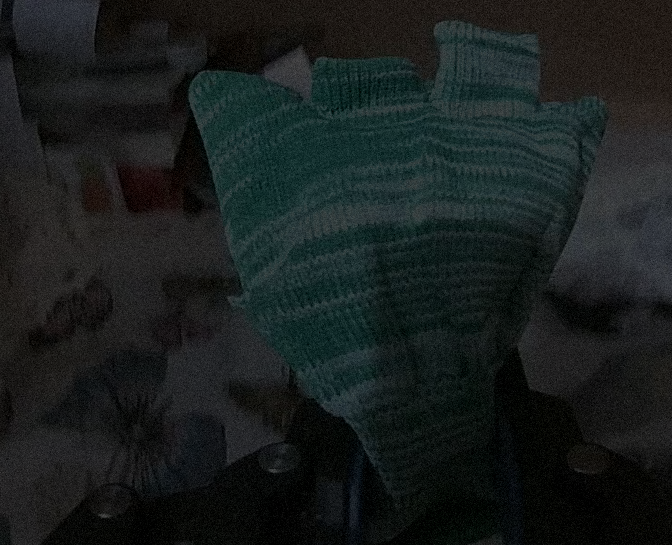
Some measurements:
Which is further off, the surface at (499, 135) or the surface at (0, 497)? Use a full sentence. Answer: Between the surface at (499, 135) and the surface at (0, 497), the more distant from the lens is the surface at (0, 497).
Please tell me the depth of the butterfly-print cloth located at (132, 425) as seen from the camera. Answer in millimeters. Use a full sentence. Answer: The butterfly-print cloth located at (132, 425) lies at roughly 238 mm from the camera.
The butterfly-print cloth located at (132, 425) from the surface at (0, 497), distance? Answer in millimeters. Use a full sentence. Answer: The butterfly-print cloth located at (132, 425) and the surface at (0, 497) sit about 75 mm from each other.
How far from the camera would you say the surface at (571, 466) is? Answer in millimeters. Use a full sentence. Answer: The surface at (571, 466) is at a depth of 74 mm.
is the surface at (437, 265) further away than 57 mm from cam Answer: Yes.
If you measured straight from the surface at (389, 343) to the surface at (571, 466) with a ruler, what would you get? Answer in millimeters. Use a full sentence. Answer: The distance from the surface at (389, 343) to the surface at (571, 466) is 33 mm.
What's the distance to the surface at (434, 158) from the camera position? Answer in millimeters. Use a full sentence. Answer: The z-distance from the camera to the surface at (434, 158) is 87 mm.
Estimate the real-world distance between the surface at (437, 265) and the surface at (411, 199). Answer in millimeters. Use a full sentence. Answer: The real-world distance between the surface at (437, 265) and the surface at (411, 199) is approximately 11 mm.
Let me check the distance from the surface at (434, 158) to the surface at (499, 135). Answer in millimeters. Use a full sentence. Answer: The estimated distance from the surface at (499, 135) to the surface at (434, 158) is 15 mm.
